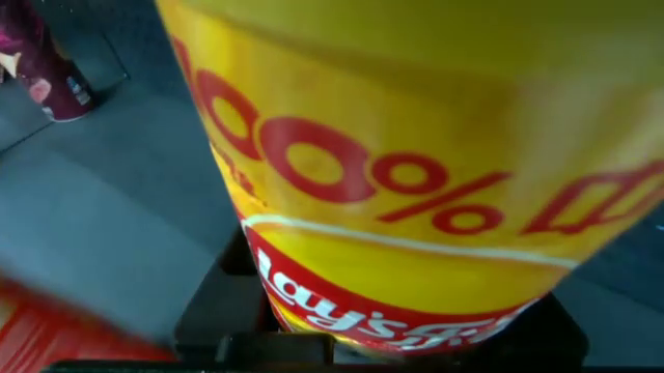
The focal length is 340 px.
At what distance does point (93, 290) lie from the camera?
30.1 centimetres

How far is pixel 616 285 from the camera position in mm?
283

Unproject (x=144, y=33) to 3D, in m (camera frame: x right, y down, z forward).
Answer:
(-0.234, -0.195, 0.429)

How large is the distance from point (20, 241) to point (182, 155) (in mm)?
174

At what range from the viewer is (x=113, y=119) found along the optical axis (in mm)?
460

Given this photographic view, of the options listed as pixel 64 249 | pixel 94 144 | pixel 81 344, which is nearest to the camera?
pixel 81 344

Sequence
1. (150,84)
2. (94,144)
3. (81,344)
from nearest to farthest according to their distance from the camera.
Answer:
(81,344) → (94,144) → (150,84)

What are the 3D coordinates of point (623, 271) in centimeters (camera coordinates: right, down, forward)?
(23.6, 6.8, 27.2)

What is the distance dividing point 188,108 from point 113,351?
31.2cm

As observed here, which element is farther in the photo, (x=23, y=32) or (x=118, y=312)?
(x=23, y=32)

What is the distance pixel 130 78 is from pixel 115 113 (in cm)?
8.6

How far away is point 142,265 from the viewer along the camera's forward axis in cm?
31.6

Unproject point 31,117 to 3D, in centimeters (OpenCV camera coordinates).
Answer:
(-41.1, -9.6, 46.9)

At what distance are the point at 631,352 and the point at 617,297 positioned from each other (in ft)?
0.15

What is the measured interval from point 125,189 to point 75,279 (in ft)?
0.35

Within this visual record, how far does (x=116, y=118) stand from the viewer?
461 millimetres

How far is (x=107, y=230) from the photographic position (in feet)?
1.12

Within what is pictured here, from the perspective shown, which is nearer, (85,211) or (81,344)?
(81,344)

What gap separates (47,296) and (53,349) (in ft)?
0.17

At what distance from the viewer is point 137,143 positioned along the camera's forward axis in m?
0.43

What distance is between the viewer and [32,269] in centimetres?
31.6

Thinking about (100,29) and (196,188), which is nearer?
(196,188)

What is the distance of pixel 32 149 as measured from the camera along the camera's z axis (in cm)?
42.8
